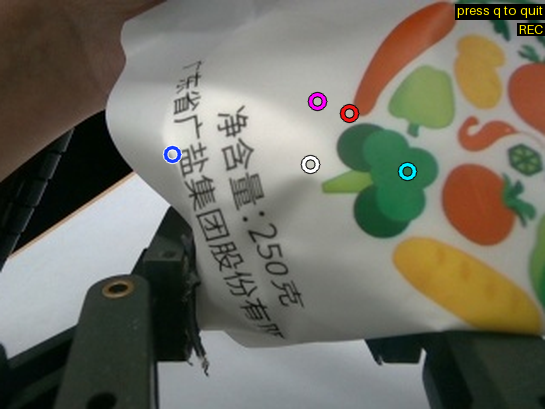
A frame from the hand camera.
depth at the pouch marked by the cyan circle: 0.060 m
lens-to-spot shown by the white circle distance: 0.061 m
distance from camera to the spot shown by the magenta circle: 0.062 m
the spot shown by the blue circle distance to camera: 0.068 m
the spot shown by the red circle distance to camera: 0.061 m
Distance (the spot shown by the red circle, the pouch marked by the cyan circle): 0.013 m
